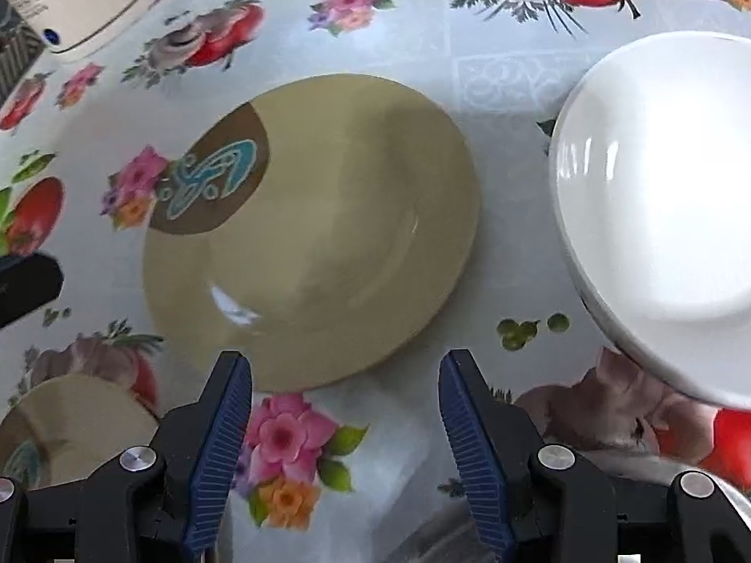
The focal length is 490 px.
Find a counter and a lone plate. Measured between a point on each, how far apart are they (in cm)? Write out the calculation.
Counter: pixel (502, 28), depth ≈ 23.8 cm
Lone plate: pixel (324, 243), depth ≈ 20.5 cm
Offset across the image ≈ 14.8 cm
Depth offset = 23.8 − 20.5 = 3.3 cm
Distance = √(offset across the image² + depth offset²) = √(14.8² + 3.3²) = 15.2 cm
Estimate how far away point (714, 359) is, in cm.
8.4
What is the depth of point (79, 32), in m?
0.37
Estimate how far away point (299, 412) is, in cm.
17.8
